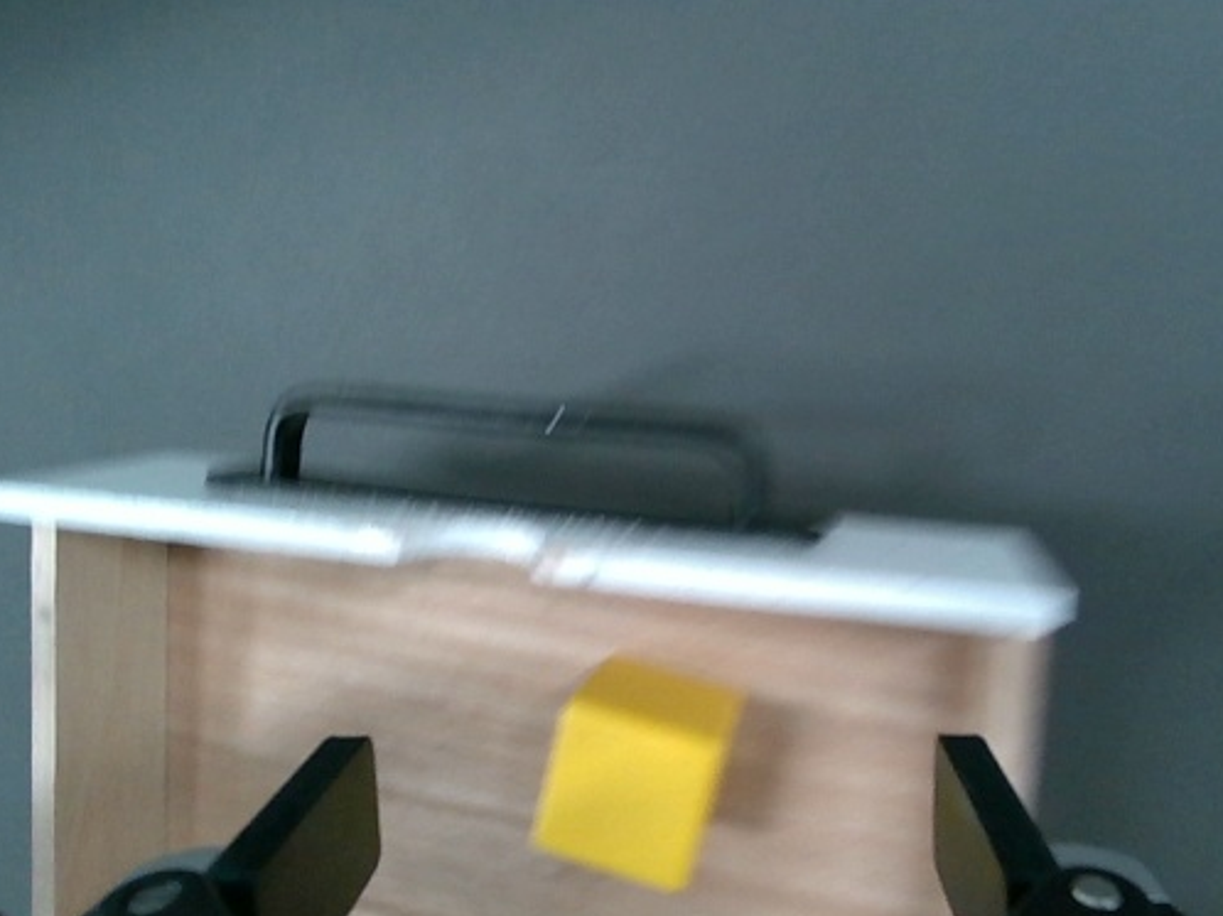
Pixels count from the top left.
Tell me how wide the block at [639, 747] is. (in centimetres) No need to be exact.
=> 5 centimetres
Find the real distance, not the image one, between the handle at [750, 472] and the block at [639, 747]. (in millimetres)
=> 88 millimetres
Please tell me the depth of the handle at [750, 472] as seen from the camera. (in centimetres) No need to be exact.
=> 29 centimetres
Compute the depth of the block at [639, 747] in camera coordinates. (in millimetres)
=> 280 millimetres
